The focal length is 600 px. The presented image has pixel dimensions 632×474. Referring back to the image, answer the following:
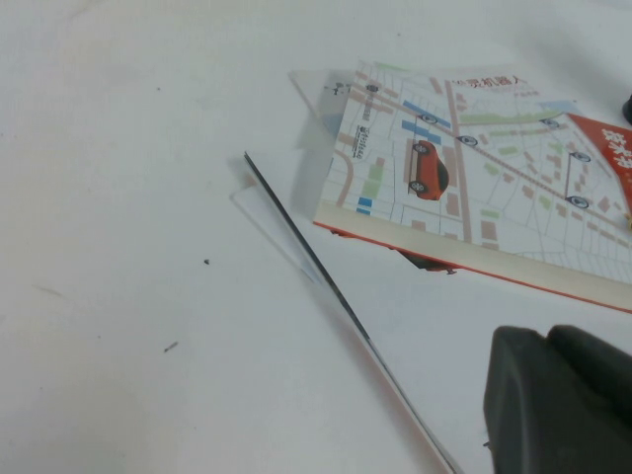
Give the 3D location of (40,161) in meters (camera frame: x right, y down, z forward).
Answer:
(-0.166, -0.049, 0.363)

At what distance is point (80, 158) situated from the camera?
0.37m

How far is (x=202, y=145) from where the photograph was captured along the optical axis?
39.0 cm

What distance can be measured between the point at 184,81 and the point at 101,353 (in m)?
0.23

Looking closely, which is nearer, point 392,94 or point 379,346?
point 379,346

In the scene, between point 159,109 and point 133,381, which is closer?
point 133,381

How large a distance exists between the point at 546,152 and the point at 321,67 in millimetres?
182

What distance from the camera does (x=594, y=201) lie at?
0.40 metres

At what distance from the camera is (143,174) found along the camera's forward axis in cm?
36.4

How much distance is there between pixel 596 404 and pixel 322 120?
35.8cm

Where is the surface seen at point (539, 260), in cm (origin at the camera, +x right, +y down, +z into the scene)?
(12.5, 1.0, 34.2)

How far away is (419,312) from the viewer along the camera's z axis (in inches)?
12.23

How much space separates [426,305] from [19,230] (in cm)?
22.0

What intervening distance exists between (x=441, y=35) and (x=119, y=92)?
0.29 metres

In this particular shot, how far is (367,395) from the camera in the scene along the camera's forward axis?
0.27 metres

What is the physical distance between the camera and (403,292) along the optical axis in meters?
0.32

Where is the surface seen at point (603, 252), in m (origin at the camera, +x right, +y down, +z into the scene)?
(0.168, 0.006, 0.357)

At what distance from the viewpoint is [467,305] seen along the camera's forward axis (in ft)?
1.05

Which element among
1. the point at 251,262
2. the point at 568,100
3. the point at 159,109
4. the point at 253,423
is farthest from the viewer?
the point at 568,100

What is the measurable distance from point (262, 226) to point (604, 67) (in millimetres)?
385

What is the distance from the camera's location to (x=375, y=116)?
41.8 cm

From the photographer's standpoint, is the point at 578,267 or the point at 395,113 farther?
the point at 395,113

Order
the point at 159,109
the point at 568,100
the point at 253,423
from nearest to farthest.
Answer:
the point at 253,423
the point at 159,109
the point at 568,100
